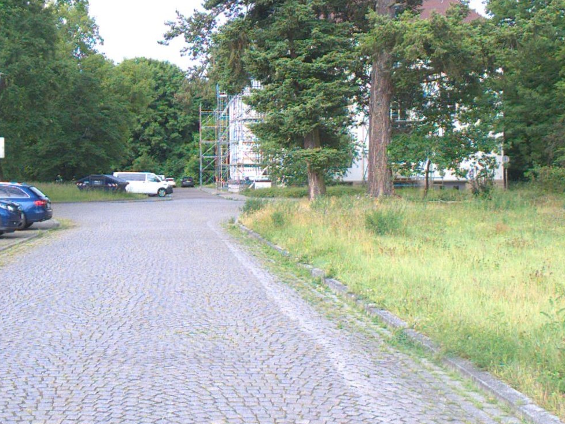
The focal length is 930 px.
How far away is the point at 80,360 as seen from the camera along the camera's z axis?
24.8ft

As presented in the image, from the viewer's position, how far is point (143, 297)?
11.6 m

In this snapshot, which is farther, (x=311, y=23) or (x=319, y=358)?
(x=311, y=23)

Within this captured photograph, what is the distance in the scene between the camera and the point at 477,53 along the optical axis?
110 feet

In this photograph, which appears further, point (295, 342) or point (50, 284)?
point (50, 284)

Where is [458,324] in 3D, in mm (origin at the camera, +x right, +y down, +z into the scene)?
(1567, 956, 8609)

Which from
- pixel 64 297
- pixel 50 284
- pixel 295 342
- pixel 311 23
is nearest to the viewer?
pixel 295 342

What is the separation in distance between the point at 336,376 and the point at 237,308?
147 inches

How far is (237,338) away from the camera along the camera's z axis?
898cm

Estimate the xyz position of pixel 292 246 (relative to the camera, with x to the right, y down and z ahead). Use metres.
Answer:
(0.19, 0.66, 18.99)

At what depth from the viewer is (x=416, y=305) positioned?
33.2 ft

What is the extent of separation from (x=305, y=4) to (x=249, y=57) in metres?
2.89

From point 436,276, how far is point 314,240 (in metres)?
7.36

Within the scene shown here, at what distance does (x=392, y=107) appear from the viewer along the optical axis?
4284cm

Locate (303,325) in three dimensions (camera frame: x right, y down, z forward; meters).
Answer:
(0.21, 1.09, 9.52)

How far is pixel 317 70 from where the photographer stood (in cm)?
3699

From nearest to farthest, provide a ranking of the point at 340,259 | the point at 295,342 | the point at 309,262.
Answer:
the point at 295,342
the point at 340,259
the point at 309,262

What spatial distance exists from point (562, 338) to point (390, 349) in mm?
1748

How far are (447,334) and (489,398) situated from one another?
1.28 m

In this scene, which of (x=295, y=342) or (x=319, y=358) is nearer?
(x=319, y=358)

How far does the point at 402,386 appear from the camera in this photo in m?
6.93

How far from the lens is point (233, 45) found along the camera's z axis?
37057 millimetres

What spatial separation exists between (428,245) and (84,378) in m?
11.6
